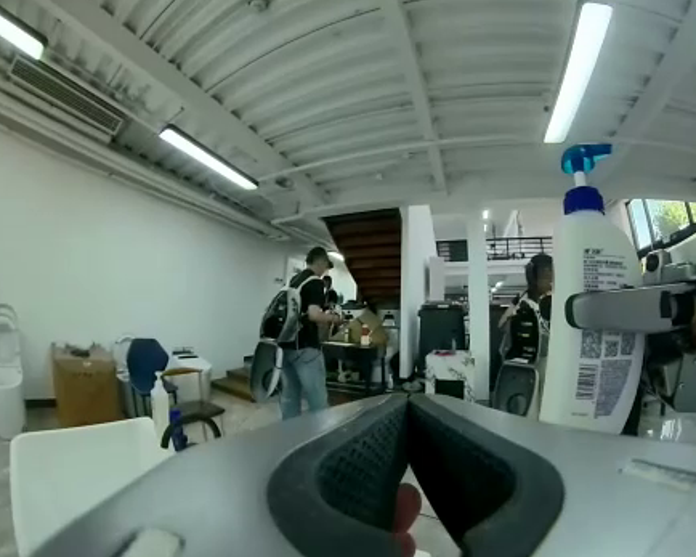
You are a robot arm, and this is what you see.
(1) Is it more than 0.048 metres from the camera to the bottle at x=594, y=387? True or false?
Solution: true
